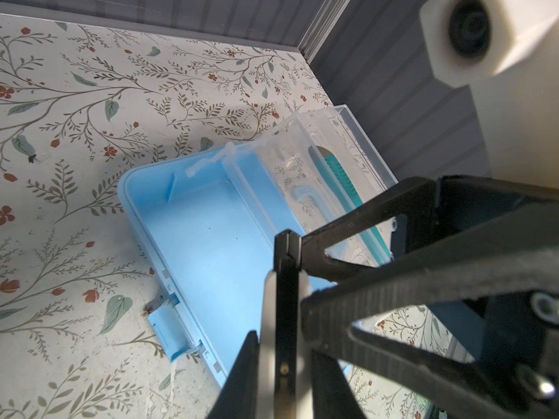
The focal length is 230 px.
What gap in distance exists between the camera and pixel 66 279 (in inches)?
8.58

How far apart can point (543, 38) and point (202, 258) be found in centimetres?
29.2

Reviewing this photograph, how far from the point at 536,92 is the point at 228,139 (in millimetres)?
351

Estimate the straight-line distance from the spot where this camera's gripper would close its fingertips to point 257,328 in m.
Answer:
0.208

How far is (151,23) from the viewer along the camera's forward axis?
41.9 cm

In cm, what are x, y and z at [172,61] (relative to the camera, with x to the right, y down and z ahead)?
(-17.3, -22.4, 38.5)

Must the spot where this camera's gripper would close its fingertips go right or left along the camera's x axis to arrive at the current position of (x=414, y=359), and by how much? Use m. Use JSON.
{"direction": "right", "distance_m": 0.041}

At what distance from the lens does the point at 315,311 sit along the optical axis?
0.249 feet

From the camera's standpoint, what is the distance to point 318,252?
0.398ft

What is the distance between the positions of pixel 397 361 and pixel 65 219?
11.66 inches

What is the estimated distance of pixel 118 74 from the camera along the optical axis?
0.328 metres

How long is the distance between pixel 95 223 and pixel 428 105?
0.622m

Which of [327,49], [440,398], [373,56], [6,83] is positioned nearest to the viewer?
[440,398]

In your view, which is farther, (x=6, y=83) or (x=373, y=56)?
(x=373, y=56)

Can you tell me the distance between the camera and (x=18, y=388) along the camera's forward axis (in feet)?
0.591

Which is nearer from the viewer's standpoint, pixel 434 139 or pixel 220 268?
pixel 220 268

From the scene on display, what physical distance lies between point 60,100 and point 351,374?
0.484m

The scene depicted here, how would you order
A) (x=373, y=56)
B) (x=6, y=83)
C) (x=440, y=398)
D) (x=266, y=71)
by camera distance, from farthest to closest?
(x=373, y=56) → (x=266, y=71) → (x=6, y=83) → (x=440, y=398)

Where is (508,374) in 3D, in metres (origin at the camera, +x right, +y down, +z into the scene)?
(0.068, 0.046, 0.068)

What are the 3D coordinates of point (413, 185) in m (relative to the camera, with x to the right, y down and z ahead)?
(0.070, -0.012, 0.122)

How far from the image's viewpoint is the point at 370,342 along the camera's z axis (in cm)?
7.5

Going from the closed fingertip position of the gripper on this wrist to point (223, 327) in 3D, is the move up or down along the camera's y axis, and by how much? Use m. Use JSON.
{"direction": "down", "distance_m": 0.072}

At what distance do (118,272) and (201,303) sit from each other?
87mm

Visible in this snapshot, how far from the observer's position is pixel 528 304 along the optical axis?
64mm

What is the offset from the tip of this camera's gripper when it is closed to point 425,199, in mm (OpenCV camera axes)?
(75, -56, 27)

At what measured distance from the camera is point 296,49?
627 millimetres

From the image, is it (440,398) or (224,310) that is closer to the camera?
(440,398)
